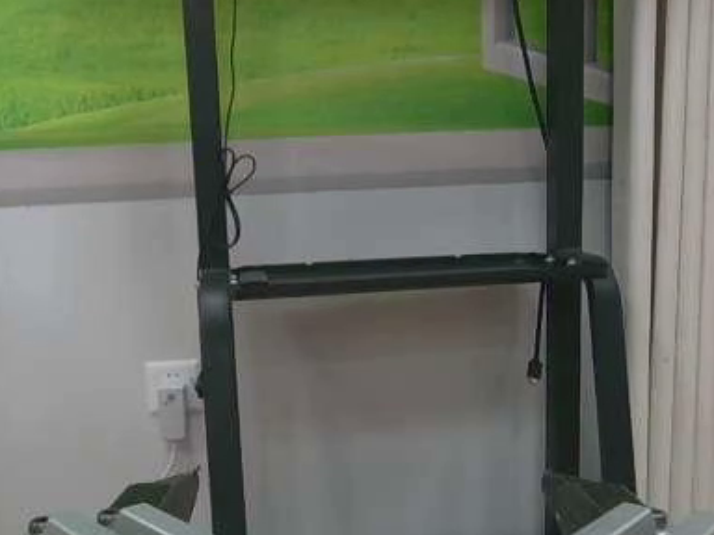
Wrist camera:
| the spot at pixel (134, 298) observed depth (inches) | 44 |
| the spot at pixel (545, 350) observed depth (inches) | 46 |
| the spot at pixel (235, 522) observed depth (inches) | 34 |
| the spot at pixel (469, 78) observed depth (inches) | 46 |
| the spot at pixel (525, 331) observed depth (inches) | 48 |
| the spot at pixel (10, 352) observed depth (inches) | 44 |
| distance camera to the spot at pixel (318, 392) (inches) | 46 |
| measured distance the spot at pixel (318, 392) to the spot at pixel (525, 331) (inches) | 14 |
